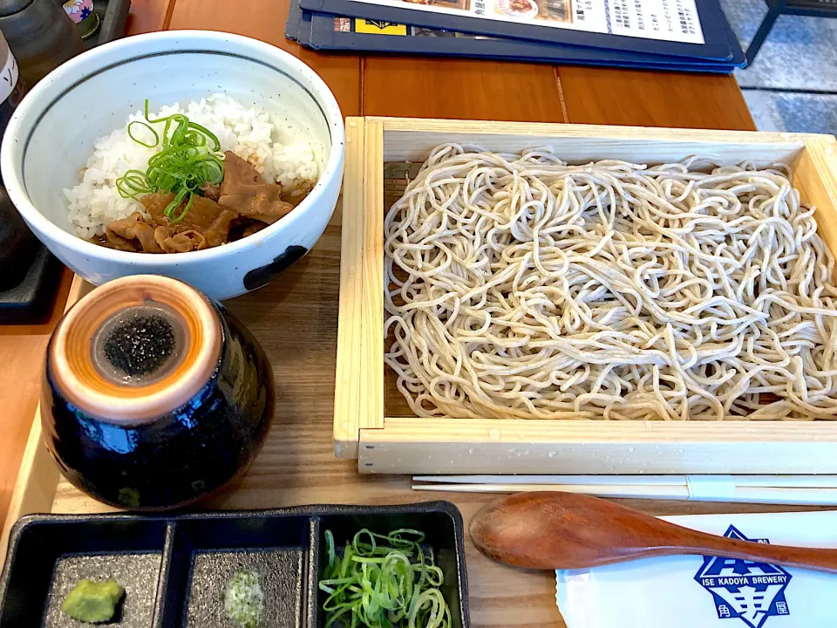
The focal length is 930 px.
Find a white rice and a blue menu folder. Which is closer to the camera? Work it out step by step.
White rice: at (207, 112), depth ≈ 42.4 cm
Blue menu folder: at (486, 45), depth ≈ 56.0 cm
Compare the depths: 42.4 < 56.0
Closer: white rice
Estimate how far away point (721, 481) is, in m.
0.396
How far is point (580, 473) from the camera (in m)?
0.396
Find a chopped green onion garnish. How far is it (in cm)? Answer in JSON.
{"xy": [174, 161], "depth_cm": 39.8}
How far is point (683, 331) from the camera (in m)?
0.443
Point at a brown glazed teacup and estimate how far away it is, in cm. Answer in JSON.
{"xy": [153, 393], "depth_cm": 32.5}
